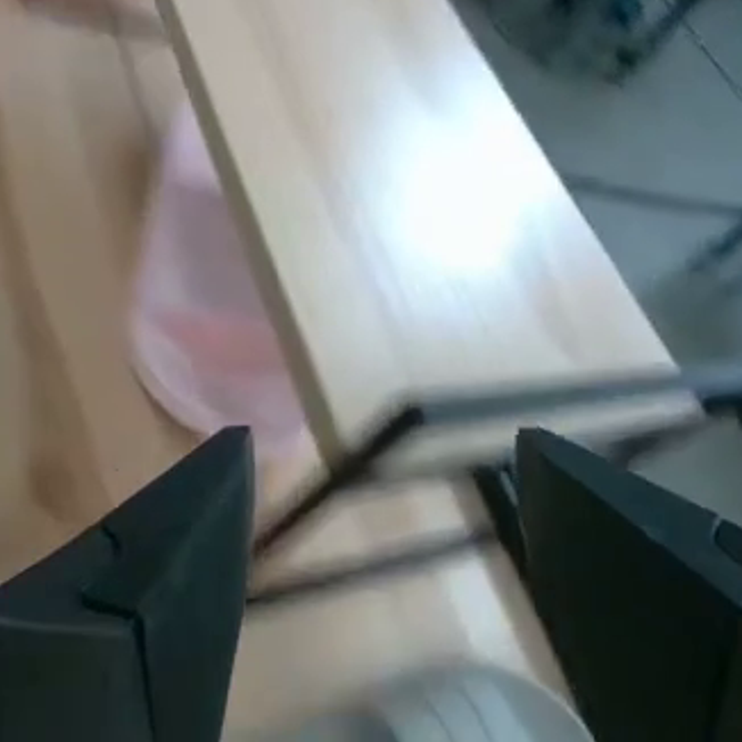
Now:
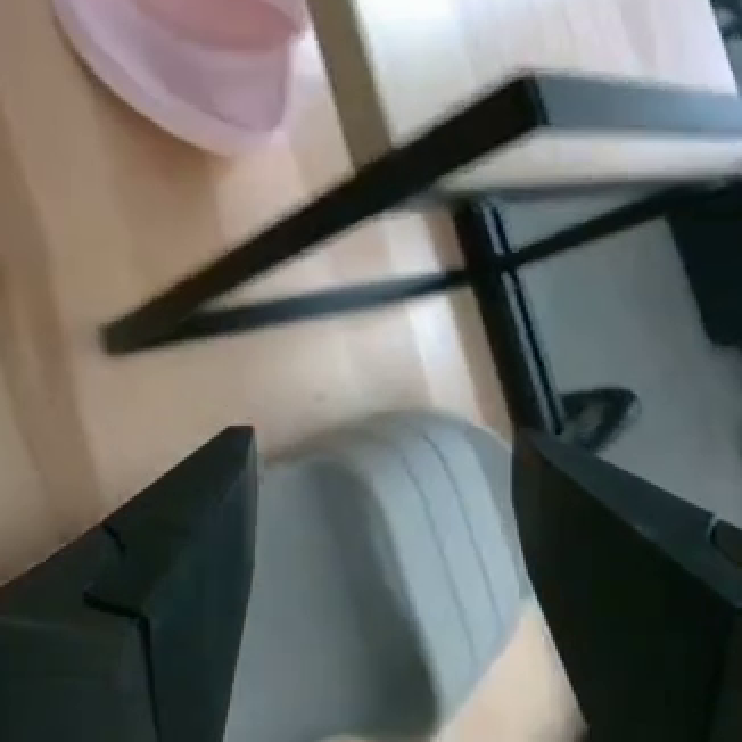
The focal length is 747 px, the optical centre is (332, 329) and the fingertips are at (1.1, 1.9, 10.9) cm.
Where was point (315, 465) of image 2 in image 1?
[354, 720]
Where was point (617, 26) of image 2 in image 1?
[543, 328]
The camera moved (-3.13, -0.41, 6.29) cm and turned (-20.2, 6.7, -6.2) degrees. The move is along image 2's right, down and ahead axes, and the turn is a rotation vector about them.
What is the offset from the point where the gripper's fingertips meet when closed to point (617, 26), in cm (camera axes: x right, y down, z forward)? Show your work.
Match in image 1: (543, 328)
Lens distortion: small
Without the rotation = (543, 328) rotated by (20.2, -6.7, 6.2) degrees = (474, 77)
Disparity in x = 474 − 617 = -143 px
Pixels from centre = 474 − 332 = 142 px
Depth = (focal length × move right − pixels from centre × move ahead) / disparity = (747 × (-3.13) − 142 × 6.29) / (-143) = (-2338.11 − 893.18) / (-143) = -3231.29 / (-143) = 22.6 cm
Right of the camera ≈ 8.7 cm
Down from the camera ≈ -9.3 cm
From the fingertips = (right, down, depth) − fingertips = (8.7, -9.3, 22.6) − (1.1, 1.9, 10.9) = (7.6, -11.2, 11.7) cm
Is that point where the fingertips would close? no
